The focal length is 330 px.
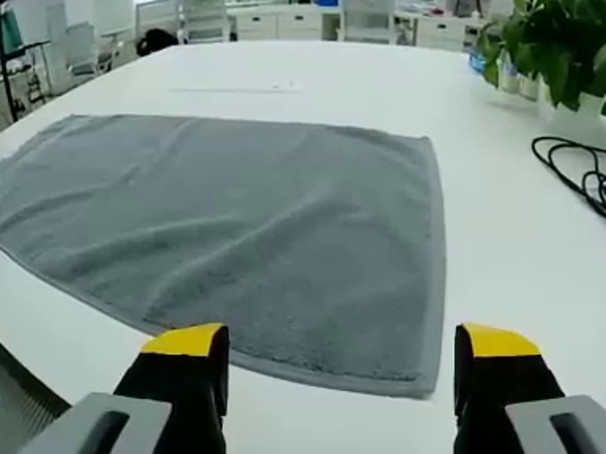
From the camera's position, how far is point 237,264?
0.262m

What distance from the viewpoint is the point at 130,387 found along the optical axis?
0.071 m

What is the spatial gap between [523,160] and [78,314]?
523 mm

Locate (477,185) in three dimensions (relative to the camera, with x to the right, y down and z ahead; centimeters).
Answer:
(19.2, -4.2, 33.1)

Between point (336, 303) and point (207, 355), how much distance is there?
0.151m

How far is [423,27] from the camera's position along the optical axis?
2210mm

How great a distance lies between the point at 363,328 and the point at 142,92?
706mm

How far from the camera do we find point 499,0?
2309 mm

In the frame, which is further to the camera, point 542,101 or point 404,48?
point 404,48

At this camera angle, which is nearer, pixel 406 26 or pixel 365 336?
pixel 365 336

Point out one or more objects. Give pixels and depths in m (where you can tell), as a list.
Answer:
- black coiled cable (598, 191)
- leafy green potted plant (583, 43): 0.298 m

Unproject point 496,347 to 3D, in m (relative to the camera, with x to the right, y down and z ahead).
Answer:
(0.057, 0.039, 0.084)

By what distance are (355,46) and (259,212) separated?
34.04 inches

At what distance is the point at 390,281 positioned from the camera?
9.55 inches

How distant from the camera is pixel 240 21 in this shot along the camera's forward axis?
8.204 ft

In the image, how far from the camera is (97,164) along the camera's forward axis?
39.8 cm

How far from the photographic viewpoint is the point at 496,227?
10.93 inches

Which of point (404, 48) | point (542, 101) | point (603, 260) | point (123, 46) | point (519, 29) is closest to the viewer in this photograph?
point (603, 260)
